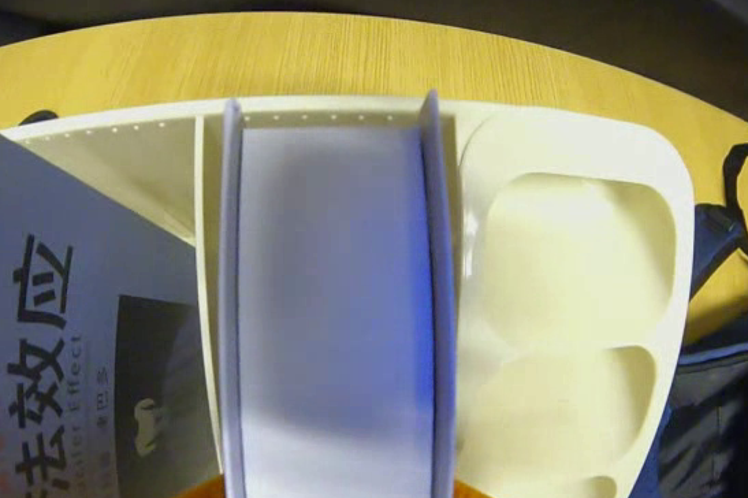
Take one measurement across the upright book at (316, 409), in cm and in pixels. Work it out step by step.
Physical span: about 4.7 cm
Endpoints: (220, 409), (454, 409)
Span in pixels = 454 - 220 = 234 px
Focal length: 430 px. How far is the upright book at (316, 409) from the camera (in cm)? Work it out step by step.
Depth = focal length * physical span / span in pixels = 430 * 4.7 / 234 = 8.6 cm
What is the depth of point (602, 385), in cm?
13.1
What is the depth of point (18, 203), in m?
0.075
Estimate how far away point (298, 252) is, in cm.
8.5
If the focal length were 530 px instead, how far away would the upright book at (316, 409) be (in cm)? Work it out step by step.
Depth = focal length * physical span / span in pixels = 530 * 4.7 / 234 = 10.6 cm
